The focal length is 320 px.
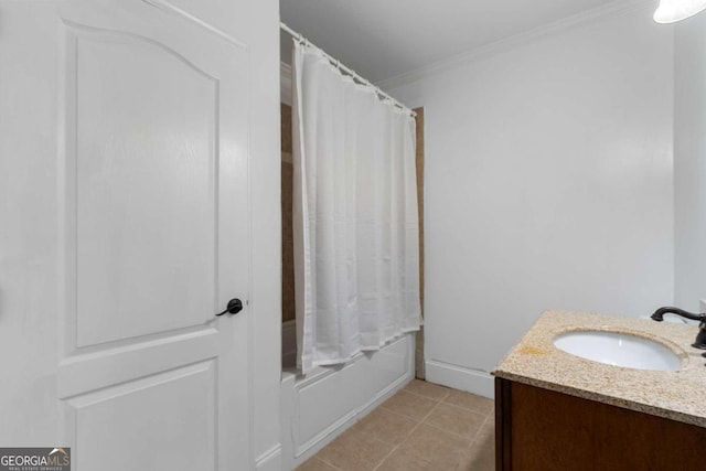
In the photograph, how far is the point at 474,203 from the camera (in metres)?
2.32

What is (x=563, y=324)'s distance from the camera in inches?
49.1

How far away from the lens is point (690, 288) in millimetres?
1486

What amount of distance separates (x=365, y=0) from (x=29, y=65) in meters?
1.60

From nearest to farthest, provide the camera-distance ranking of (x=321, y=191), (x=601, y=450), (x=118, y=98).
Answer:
(x=601, y=450)
(x=118, y=98)
(x=321, y=191)

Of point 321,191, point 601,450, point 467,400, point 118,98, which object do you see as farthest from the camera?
point 467,400

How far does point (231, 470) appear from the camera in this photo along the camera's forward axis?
130cm

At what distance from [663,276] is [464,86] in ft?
5.61

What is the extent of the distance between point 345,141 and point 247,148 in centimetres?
71

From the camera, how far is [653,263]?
5.79ft

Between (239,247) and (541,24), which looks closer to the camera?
(239,247)

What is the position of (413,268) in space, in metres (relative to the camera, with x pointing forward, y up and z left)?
(2.44, -0.25, -0.46)

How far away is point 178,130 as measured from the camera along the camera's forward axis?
116cm

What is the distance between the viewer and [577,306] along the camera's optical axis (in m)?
1.97

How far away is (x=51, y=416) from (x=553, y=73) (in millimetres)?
2878

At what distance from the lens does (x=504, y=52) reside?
2195 mm

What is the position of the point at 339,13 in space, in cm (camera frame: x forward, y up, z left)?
(191, 134, 8)

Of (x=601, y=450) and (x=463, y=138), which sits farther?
(x=463, y=138)

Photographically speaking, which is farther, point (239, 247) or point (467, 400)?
point (467, 400)

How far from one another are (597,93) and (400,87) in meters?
1.37

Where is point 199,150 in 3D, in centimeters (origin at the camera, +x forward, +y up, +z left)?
(122, 33, 59)

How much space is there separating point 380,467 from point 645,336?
4.33 ft

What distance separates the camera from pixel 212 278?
1.26m
